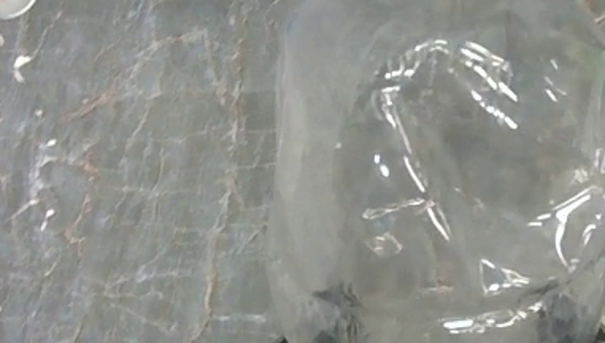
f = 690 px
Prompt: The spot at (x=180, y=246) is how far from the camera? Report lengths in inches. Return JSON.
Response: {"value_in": 12.0}

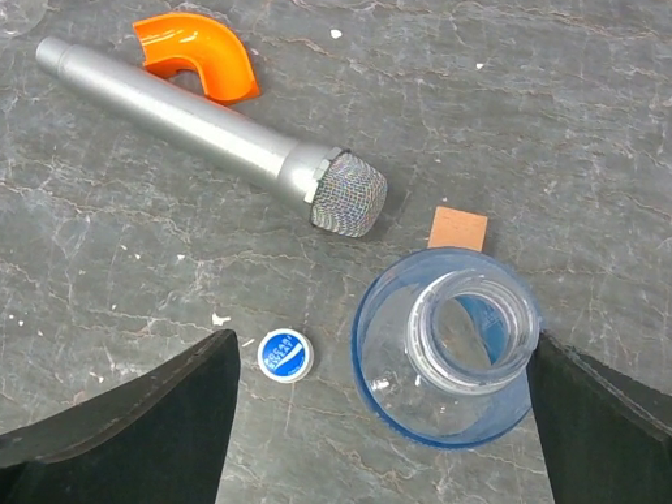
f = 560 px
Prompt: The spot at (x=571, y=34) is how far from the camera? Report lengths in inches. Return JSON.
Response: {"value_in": 14.6}

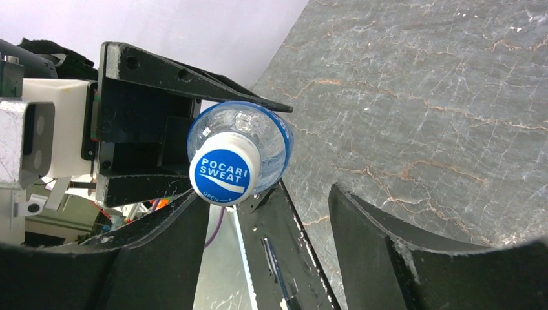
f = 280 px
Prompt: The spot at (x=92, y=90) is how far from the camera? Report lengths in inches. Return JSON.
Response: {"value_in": 6.7}

